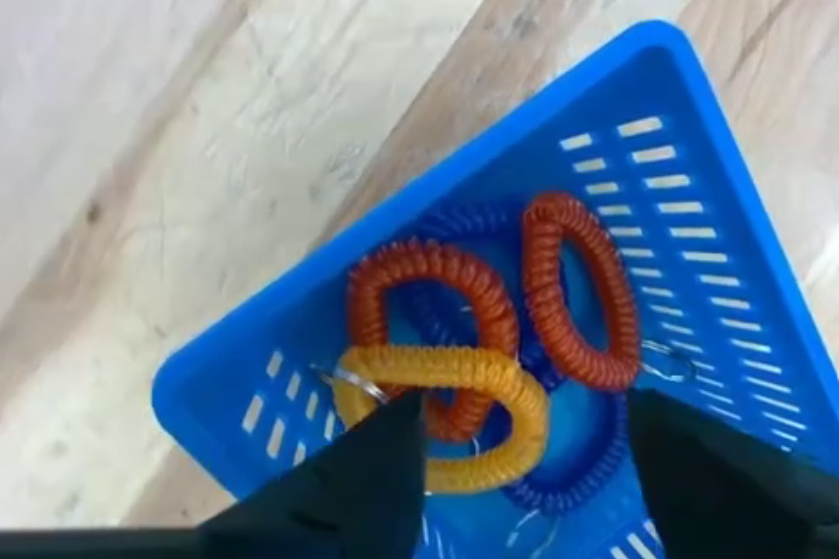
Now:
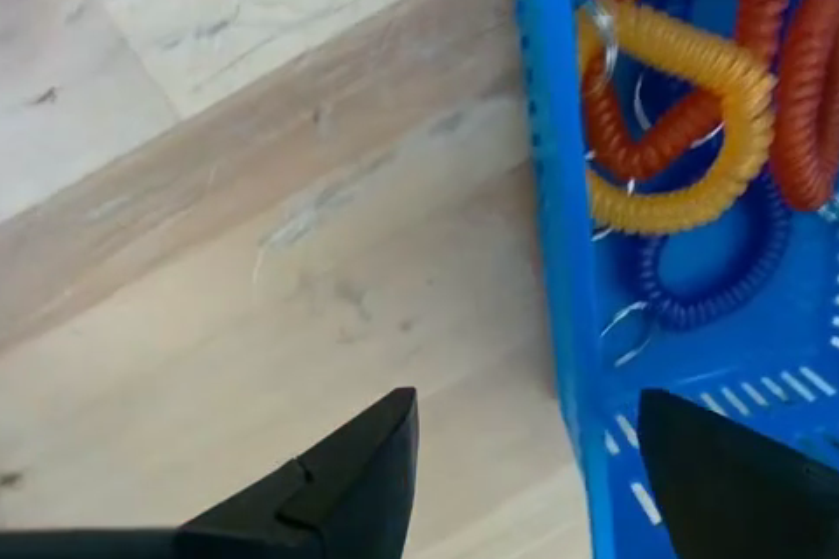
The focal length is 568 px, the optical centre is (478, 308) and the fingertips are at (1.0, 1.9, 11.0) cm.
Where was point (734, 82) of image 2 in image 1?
[487, 378]
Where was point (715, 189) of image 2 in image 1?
[519, 447]
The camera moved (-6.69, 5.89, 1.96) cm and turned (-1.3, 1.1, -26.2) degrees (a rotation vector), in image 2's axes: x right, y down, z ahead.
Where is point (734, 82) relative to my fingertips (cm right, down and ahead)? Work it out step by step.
In image 1: (487, 378)
Lens distortion: small
With the camera's turn undone = (487, 378) rotated by (1.3, -1.1, 26.2) degrees = (448, 360)
Parallax in x = 448 - 734 = -286 px
Pixels from centre = 448 - 478 = -30 px
Depth = (focal length × move right - pixels from centre × move ahead) / parallax = (568 × (-6.69) - (-30) × 1.96) / (-286) = (-3799.92 - (-58.8)) / (-286) = -3741.12 / (-286) = 13.1 cm
Right of the camera = (x - centre x) × depth / focal length = (734 - 478) × 13.1 / 568 = 5.9 cm
Down from the camera = (y - centre y) × depth / focal length = (82 - 308) × 13.1 / 568 = -5.2 cm
From the fingertips = (right, down, depth) - fingertips = (5.9, -5.2, 13.1) - (1.0, 1.9, 11.0) = (4.9, -7.1, 2.1) cm
Would closing now pinch that exact spot? no
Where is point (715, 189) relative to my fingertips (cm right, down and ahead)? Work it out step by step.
In image 1: (519, 447)
Lens distortion: small
With the camera's turn undone = (519, 447) rotated by (1.3, -1.1, 26.2) degrees = (446, 435)
Parallax in x = 446 - 715 = -269 px
Pixels from centre = 446 - 478 = -32 px
Depth = (focal length × move right - pixels from centre × move ahead) / parallax = (568 × (-6.69) - (-32) × 1.96) / (-269) = (-3799.92 - (-62.72)) / (-269) = -3737.2 / (-269) = 13.9 cm
Right of the camera = (x - centre x) × depth / focal length = (715 - 478) × 13.9 / 568 = 5.8 cm
Down from the camera = (y - centre y) × depth / focal length = (189 - 308) × 13.9 / 568 = -2.9 cm
From the fingertips = (right, down, depth) - fingertips = (5.8, -2.9, 13.9) - (1.0, 1.9, 11.0) = (4.8, -4.8, 2.9) cm
Would closing now pinch that exact spot? no
